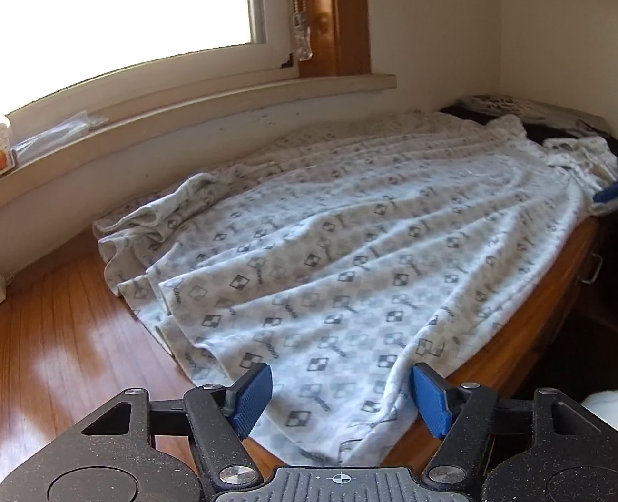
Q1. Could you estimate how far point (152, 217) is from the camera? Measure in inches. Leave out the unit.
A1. 11.7

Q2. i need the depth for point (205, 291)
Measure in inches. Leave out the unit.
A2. 8.8

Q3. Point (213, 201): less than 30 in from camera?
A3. Yes.

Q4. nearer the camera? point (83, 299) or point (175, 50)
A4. point (83, 299)

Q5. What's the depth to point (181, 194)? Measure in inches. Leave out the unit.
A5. 12.5

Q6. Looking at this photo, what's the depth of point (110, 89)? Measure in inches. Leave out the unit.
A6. 16.9

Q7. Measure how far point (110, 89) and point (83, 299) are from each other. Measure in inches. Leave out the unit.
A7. 13.4

